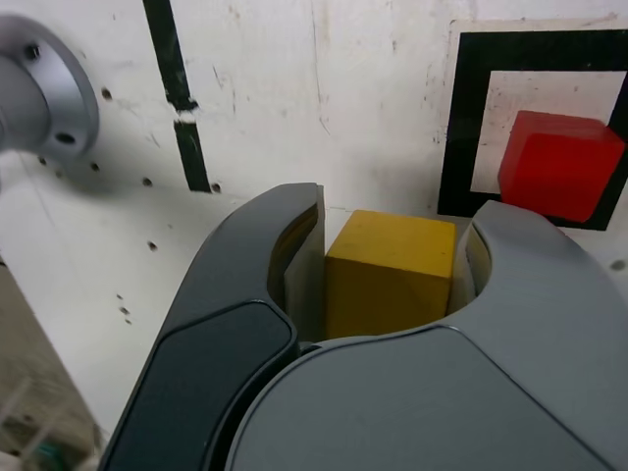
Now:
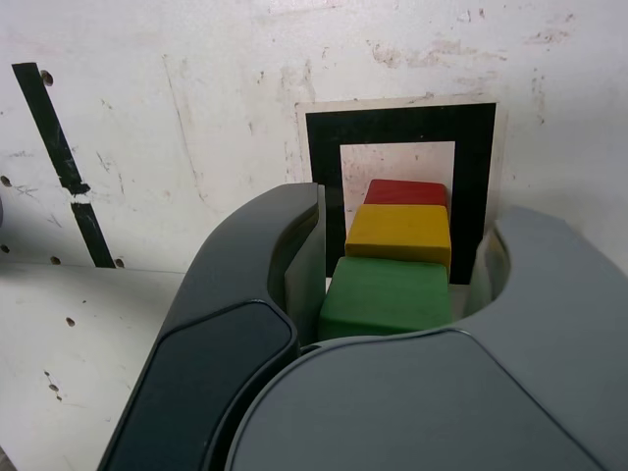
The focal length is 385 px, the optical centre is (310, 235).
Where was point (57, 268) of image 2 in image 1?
[147, 190]
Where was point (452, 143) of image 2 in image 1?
[623, 74]
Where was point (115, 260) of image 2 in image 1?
[212, 185]
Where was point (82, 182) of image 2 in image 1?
[191, 98]
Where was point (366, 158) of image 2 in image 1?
[518, 87]
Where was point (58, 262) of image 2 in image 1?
[149, 184]
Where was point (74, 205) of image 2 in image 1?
[177, 124]
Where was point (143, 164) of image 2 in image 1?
[263, 82]
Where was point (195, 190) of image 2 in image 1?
[316, 113]
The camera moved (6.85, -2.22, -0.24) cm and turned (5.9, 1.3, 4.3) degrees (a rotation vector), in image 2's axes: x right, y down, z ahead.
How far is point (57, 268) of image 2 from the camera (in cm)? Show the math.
Match in image 1: (147, 190)
Lens distortion: small
With the camera's turn undone = (147, 190) rotated by (-5.9, -1.3, -4.3) degrees = (136, 242)
Shift in x = 136 − 57 = 79 px
Pixels from centre = 136 − 310 = -174 px
Depth = (focal length × move right − pixels from centre × move ahead) ÷ shift = (385 × 6.85 − (-174) × (-0.24)) ÷ 79 = (2637.25 − 41.76) ÷ 79 = 2595.49 ÷ 79 = 32.9 cm
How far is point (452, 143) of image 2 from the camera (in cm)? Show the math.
Match in image 1: (623, 74)
Lens distortion: small
With the camera's turn undone = (623, 74) rotated by (-5.9, -1.3, -4.3) degrees = (586, 100)
Shift in x = 586 − 452 = 134 px
Pixels from centre = 586 − 310 = 276 px
Depth = (focal length × move right − pixels from centre × move ahead) ÷ shift = (385 × 6.85 − 276 × (-0.24)) ÷ 134 = (2637.25 − (-66.24)) ÷ 134 = 2703.49 ÷ 134 = 20.2 cm
